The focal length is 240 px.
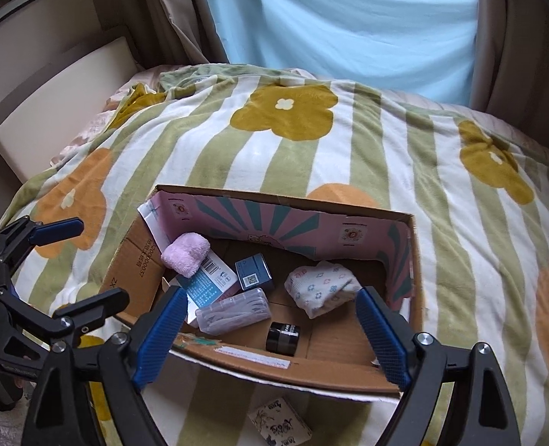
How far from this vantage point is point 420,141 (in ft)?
1.44

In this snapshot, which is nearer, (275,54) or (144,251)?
(144,251)

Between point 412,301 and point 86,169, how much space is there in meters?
0.63

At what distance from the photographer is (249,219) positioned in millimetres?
281

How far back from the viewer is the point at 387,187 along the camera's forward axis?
1.183ft

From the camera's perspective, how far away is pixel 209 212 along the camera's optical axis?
290mm

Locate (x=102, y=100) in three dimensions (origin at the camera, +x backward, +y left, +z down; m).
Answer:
(-0.609, 0.630, -0.457)

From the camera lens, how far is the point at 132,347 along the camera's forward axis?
64 mm

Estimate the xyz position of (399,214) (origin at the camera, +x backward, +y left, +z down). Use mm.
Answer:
(-212, -124, -8)

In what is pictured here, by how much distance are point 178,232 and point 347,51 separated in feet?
2.91

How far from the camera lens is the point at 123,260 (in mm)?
234

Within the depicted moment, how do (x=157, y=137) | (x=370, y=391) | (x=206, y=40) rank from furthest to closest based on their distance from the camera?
1. (x=206, y=40)
2. (x=157, y=137)
3. (x=370, y=391)

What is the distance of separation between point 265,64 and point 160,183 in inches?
31.55

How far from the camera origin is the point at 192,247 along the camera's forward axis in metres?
0.26

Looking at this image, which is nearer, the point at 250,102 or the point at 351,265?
the point at 351,265

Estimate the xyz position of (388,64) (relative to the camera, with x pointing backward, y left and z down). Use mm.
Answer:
(-680, -443, -610)

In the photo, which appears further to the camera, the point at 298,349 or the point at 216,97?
the point at 216,97

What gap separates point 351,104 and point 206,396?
63.5 cm

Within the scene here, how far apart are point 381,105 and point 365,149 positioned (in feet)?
0.69

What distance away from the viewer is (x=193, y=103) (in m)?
0.56

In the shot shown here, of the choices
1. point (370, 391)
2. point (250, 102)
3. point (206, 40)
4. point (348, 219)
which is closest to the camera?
point (370, 391)

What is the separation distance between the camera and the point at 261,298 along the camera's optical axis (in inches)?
9.33

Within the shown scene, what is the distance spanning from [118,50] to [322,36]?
820 mm
